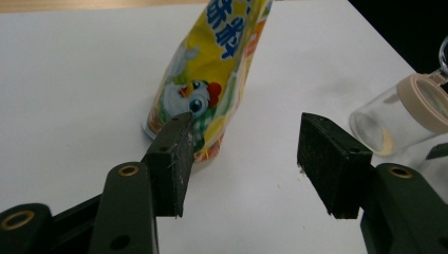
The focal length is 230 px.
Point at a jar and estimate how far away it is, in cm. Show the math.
Pixel: (402, 113)
Edges: (398, 82), (438, 133)
Size in the image = √((438 − 398)² + (133 − 82)²) = 65 px
Physical size ≈ 7.3 cm
Distance from the camera = focal length × physical size / size in the image = 230 × 7.3 / 65 = 25.8 cm
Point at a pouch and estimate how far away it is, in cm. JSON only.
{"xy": [213, 79], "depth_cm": 14.8}
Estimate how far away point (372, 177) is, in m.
0.071
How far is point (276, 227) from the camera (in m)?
0.216
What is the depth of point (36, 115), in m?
0.184
